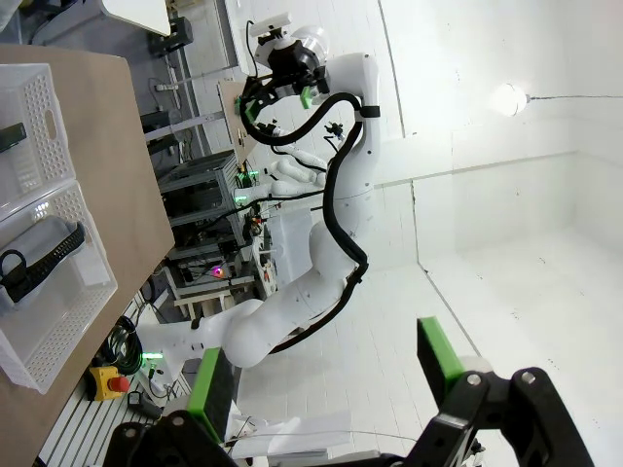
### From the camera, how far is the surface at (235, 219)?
About 2.51 metres

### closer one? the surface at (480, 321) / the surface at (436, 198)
The surface at (480, 321)

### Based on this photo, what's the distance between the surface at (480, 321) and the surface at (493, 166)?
About 1.80 metres

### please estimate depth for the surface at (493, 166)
About 3.58 metres

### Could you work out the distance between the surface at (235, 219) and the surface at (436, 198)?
About 2.38 metres

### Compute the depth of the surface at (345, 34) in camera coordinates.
About 3.03 metres

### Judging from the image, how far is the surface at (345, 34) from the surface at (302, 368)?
About 3.19 metres

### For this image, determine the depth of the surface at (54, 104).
About 0.42 metres

